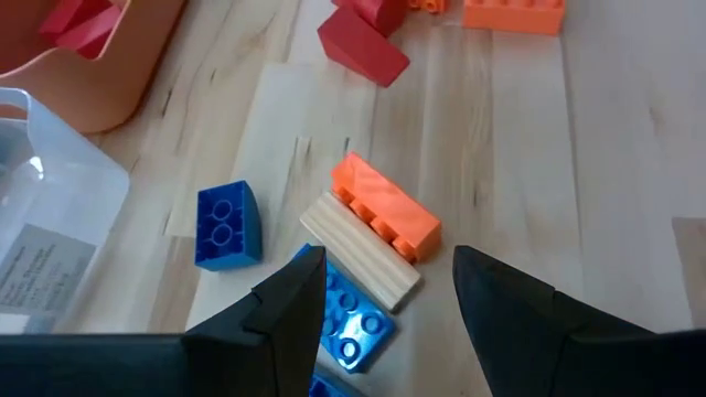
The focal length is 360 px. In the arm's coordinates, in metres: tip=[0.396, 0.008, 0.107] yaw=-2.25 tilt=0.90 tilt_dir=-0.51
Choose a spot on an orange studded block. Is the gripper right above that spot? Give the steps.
Orange studded block: at (398, 218)
Going straight down, the gripper lands at: (413, 326)
Gap right in the picture ≈ -0.001 m
Gap up in the picture ≈ 0.046 m
Picture right, in the arm's axes = (cos(yaw), sin(yaw)) = (cos(-2.25), sin(-2.25)) = (-0.628, -0.778)
Picture up, in the arm's axes = (-sin(yaw), cos(yaw)) = (0.778, -0.628)
Move = gap right × picture right + gap up × picture up = -0.001 × (-0.628, -0.778) + 0.046 × (0.778, -0.628) = (0.036, -0.028) m
Target = tip + move = (0.396, 0.008) + (0.036, -0.028) = (0.432, -0.020) m
Length of the move = √(0.036² + (-0.028)²) = 0.046 m
Lined up (within 0.02 m)? 0.046 ≥ 0.02, so no
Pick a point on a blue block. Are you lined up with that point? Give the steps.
Blue block: at (228, 231)
Going straight down, the gripper lands at: (413, 326)
Gap right in the picture ≈ -0.104 m
Gap up in the picture ≈ 0.055 m
Picture right, in the arm's axes = (cos(yaw), sin(yaw)) = (cos(-2.25), sin(-2.25)) = (-0.628, -0.778)
Picture up, in the arm's axes = (-sin(yaw), cos(yaw)) = (0.778, -0.628)
Move = gap right × picture right + gap up × picture up = -0.104 × (-0.628, -0.778) + 0.055 × (0.778, -0.628) = (0.108, 0.046) m
Target = tip + move = (0.396, 0.008) + (0.108, 0.046) = (0.504, 0.054) m
Length of the move = √(0.108² + 0.046²) = 0.117 m
Lined up (within 0.02 m)? 0.117 ≥ 0.02, so no
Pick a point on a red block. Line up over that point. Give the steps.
Red block: at (356, 45)
Going straight down, the gripper lands at: (413, 326)
Gap right in the picture ≈ -0.022 m
Gap up in the picture ≈ 0.189 m
Picture right, in the arm's axes = (cos(yaw), sin(yaw)) = (cos(-2.25), sin(-2.25)) = (-0.628, -0.778)
Picture up, in the arm's axes = (-sin(yaw), cos(yaw)) = (0.778, -0.628)
Move = gap right × picture right + gap up × picture up = -0.022 × (-0.628, -0.778) + 0.189 × (0.778, -0.628) = (0.161, -0.102) m
Target = tip + move = (0.396, 0.008) + (0.161, -0.102) = (0.557, -0.094) m
Length of the move = √(0.161² + (-0.102)²) = 0.191 m
Already lined up (within 0.02 m)? 0.191 ≥ 0.02, so no
